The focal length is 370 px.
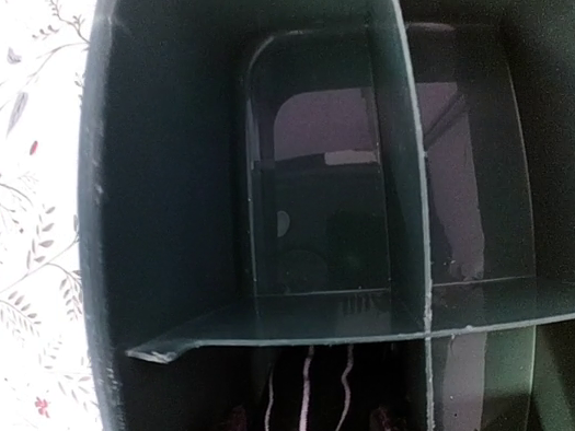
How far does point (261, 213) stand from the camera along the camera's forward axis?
0.139 meters

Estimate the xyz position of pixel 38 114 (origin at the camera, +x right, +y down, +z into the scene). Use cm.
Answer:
(-13.7, -5.7, 16.9)

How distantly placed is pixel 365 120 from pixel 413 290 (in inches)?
3.02

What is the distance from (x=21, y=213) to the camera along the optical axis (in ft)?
0.547

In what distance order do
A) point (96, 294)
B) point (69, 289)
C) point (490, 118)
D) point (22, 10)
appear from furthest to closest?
point (22, 10) > point (69, 289) > point (490, 118) > point (96, 294)

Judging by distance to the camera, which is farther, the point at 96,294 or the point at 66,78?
the point at 66,78

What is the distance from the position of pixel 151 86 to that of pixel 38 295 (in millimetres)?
144

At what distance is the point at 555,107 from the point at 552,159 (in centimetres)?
1.7

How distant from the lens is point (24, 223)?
0.166 m

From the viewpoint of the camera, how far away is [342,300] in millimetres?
116

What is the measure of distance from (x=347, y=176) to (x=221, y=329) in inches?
3.02

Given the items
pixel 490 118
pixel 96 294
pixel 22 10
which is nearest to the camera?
pixel 96 294

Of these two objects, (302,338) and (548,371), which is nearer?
(302,338)

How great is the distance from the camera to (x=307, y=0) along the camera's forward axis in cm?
12.3

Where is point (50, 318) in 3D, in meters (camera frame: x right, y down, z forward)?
(-0.121, 0.051, 0.159)

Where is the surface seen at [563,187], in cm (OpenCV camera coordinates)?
(8.8, -1.0, 9.6)

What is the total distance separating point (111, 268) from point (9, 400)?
7.70 inches

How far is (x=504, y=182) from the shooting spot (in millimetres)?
124

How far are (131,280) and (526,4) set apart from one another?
0.483 ft

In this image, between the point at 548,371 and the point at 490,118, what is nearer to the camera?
the point at 548,371

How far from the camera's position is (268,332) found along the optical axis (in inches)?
2.96

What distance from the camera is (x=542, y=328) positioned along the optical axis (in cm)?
11.2

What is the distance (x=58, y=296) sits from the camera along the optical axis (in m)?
0.159
